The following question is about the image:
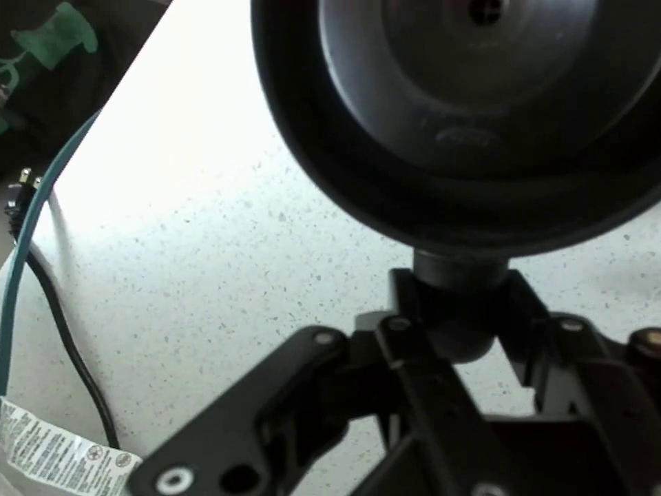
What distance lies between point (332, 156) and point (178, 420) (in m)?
0.327

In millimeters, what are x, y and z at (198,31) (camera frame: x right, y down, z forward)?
(-86, -142, 338)

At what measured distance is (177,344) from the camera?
0.390 metres

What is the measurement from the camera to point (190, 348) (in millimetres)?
387

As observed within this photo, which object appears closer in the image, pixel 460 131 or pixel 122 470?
pixel 460 131

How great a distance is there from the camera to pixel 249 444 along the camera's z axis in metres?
0.088

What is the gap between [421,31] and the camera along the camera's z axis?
13.3cm

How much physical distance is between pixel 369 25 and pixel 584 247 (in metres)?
0.214

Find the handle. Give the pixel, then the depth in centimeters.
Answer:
(459,273), 14.9 centimeters

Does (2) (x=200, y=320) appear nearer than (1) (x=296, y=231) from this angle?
No

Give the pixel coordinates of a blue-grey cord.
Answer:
(14, 279)

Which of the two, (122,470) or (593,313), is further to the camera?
(122,470)

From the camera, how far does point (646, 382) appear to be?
11.1cm

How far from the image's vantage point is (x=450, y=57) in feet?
0.434

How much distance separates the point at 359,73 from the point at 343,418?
92 mm

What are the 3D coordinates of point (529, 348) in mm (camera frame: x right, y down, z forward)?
(54, 27, 133)

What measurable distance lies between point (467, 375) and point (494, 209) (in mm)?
216

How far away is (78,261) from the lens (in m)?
0.404

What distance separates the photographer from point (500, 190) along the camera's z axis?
13.8 cm
